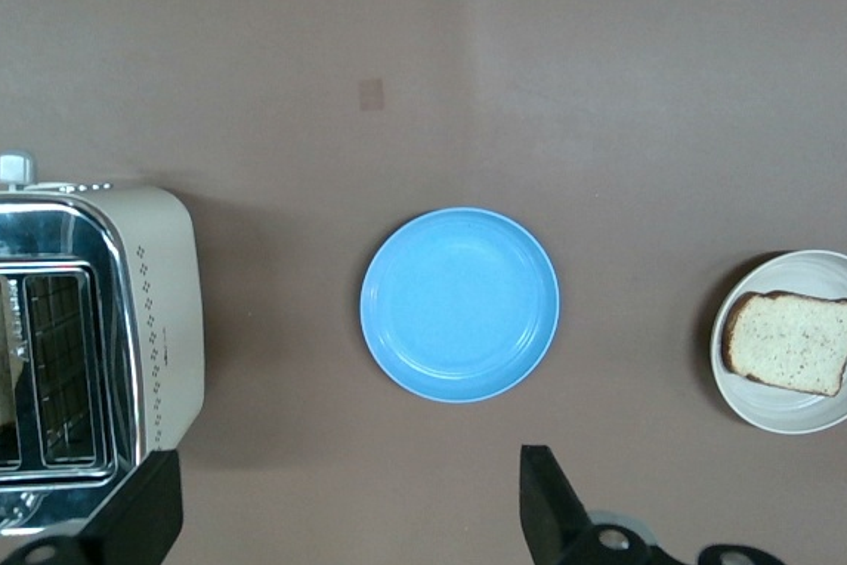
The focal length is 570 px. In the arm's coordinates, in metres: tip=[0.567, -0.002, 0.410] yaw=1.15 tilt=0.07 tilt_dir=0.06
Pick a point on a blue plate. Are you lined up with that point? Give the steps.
Blue plate: pixel (460, 300)
Spot straight below the gripper: (366, 239)
Error right in the picture ≈ 0.094 m
Error up in the picture ≈ -0.063 m
Picture right, in the arm's axes = (cos(yaw), sin(yaw)) = (cos(1.15), sin(1.15)) = (0.408, 0.913)
Picture up, in the arm's axes = (-sin(yaw), cos(yaw)) = (-0.913, 0.408)
Move = error right · picture right + error up · picture up = 0.094 · (0.408, 0.913) + (-0.063) · (-0.913, 0.408) = (0.096, 0.060) m
Goal = tip + move = (0.567, -0.002) + (0.096, 0.060) = (0.663, 0.058) m
Length of the move = √(0.096² + 0.060²) = 0.113 m
Lined up (within 0.02 m)? 0.113 ≥ 0.02, so no
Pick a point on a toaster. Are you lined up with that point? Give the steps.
Toaster: pixel (92, 264)
Spot straight below the gripper: (366, 239)
Error right in the picture ≈ -0.186 m
Error up in the picture ≈ 0.016 m (as if seen from straight overhead; perspective puts the point's pixel below the landing spot)
Picture right, in the arm's axes = (cos(yaw), sin(yaw)) = (cos(1.15), sin(1.15)) = (0.408, 0.913)
Picture up, in the arm's axes = (-sin(yaw), cos(yaw)) = (-0.913, 0.408)
Move = error right · picture right + error up · picture up = -0.186 · (0.408, 0.913) + 0.016 · (-0.913, 0.408) = (-0.090, -0.163) m
Goal = tip + move = (0.567, -0.002) + (-0.090, -0.163) = (0.477, -0.165) m
Length of the move = √((-0.090)² + (-0.163)²) = 0.186 m
Lined up (within 0.02 m)? 0.186 ≥ 0.02, so no
